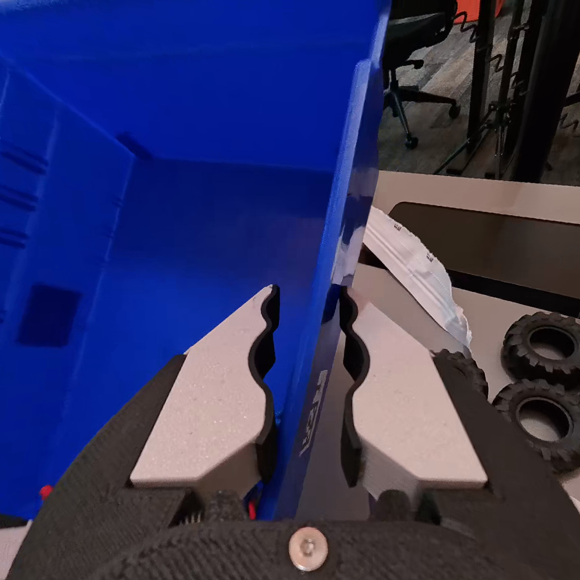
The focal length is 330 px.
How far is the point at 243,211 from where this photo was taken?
0.22m

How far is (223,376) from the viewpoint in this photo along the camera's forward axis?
3.37 inches

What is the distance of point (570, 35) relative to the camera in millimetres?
439

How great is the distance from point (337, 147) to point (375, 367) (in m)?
0.14

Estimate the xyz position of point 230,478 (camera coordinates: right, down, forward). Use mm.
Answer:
(-12, 39, 65)

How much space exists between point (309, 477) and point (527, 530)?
8.02 inches

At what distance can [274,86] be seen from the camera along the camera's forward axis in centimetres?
17.0

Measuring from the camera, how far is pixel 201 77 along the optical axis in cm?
17.9

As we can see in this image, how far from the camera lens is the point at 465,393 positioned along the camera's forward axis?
7.7 cm

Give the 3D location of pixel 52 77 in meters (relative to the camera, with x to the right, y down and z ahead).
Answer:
(-0.133, -0.118, 0.207)

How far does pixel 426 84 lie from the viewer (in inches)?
95.43

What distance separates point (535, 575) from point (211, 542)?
0.162 ft

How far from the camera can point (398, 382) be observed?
0.266 ft

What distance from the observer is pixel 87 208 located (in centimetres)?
24.0

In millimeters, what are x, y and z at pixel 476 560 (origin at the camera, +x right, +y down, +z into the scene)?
(27, 40, 43)
